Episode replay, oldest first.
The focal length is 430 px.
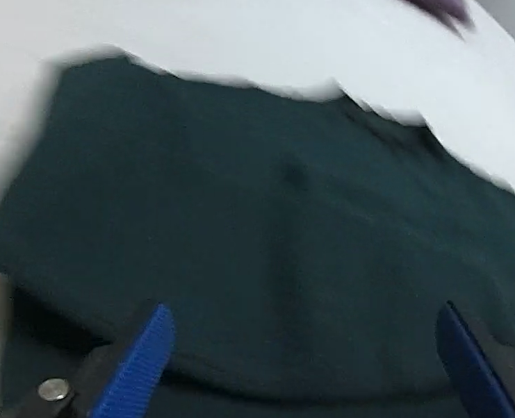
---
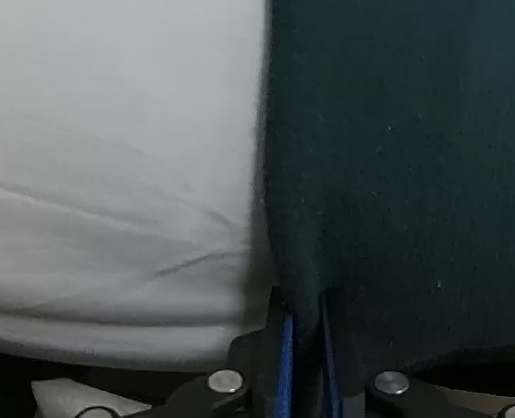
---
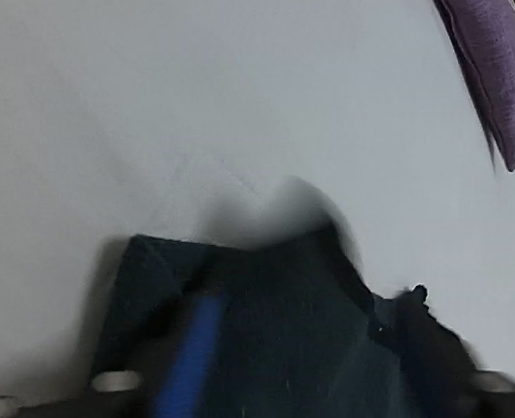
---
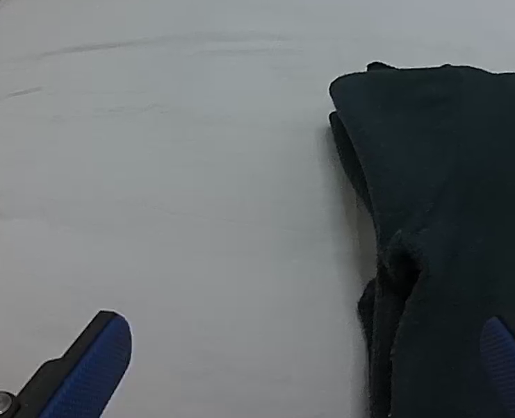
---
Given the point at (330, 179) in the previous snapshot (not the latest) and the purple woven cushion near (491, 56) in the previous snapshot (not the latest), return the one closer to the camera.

the point at (330, 179) in the previous snapshot (not the latest)

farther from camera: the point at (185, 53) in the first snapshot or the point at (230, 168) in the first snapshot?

the point at (185, 53) in the first snapshot

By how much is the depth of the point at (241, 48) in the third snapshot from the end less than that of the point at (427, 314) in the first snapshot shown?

5.2 in

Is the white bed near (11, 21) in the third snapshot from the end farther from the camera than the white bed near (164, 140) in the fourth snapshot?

no

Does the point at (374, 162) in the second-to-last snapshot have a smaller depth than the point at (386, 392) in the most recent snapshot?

no

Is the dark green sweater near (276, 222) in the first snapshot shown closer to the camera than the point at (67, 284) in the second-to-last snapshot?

no

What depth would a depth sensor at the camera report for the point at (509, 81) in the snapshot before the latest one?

26.4 in

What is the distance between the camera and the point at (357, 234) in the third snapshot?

10.2 in

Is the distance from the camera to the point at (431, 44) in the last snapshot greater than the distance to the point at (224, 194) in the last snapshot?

yes

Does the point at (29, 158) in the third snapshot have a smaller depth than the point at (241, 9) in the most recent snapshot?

yes

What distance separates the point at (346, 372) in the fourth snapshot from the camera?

7.9 in

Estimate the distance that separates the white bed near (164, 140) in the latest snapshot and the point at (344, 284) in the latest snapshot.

6.9 in

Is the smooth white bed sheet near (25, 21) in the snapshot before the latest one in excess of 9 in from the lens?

no

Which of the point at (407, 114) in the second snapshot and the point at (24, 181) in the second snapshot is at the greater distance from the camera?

the point at (407, 114) in the second snapshot

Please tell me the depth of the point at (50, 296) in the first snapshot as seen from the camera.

6.3 in

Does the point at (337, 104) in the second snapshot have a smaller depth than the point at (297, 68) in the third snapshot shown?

yes

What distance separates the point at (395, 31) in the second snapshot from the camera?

5.9 in

